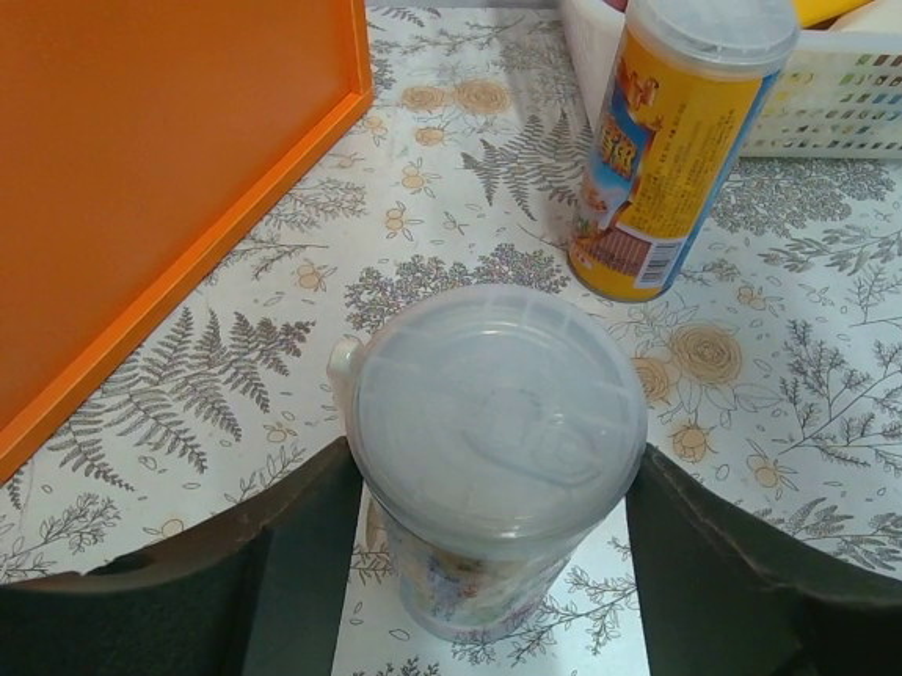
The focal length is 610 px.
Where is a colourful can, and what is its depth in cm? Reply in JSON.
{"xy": [698, 63], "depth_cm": 21.8}
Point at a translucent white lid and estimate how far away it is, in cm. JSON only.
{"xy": [499, 419], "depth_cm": 13.0}
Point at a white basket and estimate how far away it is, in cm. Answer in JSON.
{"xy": [855, 94], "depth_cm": 34.4}
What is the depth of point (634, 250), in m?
0.30
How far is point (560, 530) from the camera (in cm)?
12.0
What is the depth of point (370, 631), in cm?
23.7
